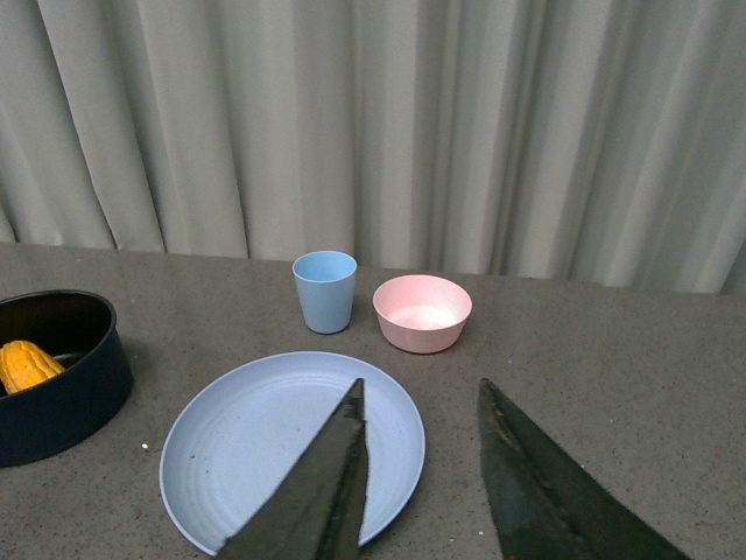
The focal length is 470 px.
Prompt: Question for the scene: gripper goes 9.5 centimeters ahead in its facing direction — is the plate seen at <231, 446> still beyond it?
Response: yep

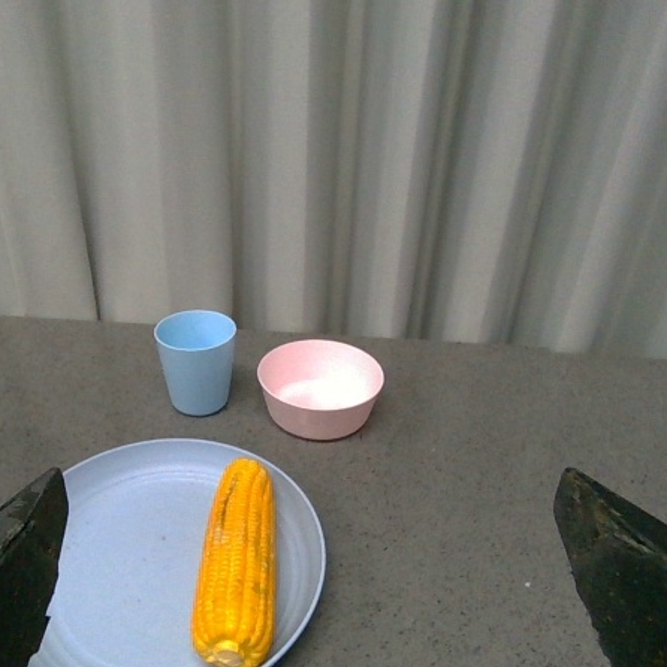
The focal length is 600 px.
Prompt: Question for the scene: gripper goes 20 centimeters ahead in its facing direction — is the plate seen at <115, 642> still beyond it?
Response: nope

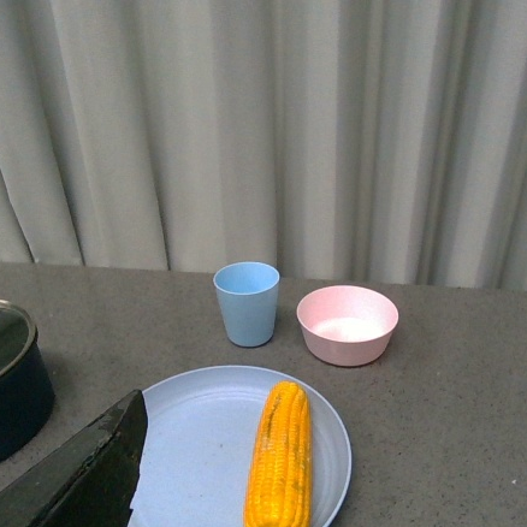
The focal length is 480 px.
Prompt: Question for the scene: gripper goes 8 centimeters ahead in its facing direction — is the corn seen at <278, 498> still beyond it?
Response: yep

